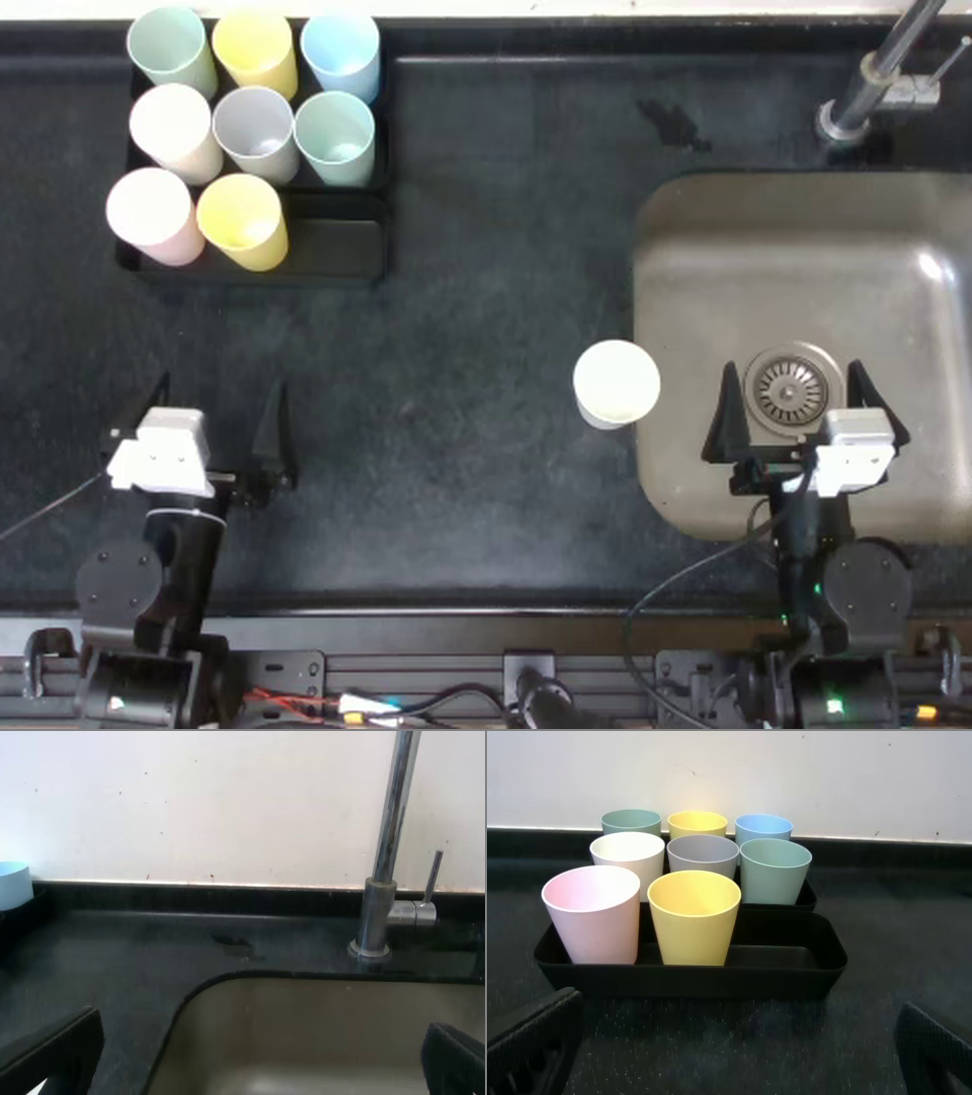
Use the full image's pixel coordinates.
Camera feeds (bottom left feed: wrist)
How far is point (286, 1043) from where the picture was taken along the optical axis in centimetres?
42.4

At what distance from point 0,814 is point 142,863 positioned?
20.9cm

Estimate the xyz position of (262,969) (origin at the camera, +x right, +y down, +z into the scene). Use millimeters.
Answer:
(24, 68, 393)

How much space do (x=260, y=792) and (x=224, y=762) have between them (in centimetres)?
6.0

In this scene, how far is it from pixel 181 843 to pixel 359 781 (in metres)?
0.261

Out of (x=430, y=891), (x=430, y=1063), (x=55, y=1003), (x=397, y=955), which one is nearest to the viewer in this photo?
(x=430, y=1063)

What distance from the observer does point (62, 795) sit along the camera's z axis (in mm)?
476

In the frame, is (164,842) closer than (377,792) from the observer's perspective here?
No

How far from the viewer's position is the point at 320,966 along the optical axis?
0.395 meters

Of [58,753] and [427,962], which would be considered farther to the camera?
[58,753]

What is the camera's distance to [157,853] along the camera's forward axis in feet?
1.643

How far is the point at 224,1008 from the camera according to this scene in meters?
0.387

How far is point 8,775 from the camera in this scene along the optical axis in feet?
1.550

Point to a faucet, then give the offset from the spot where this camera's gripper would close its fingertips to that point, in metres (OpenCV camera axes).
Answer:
(389, 852), offset (0.159, -0.104, 0.266)

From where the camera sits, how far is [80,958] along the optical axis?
42.9 cm

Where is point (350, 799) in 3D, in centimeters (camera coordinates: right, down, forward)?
(14.6, -15.4, 44.2)

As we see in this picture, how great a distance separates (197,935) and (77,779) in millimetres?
268

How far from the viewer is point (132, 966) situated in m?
0.410
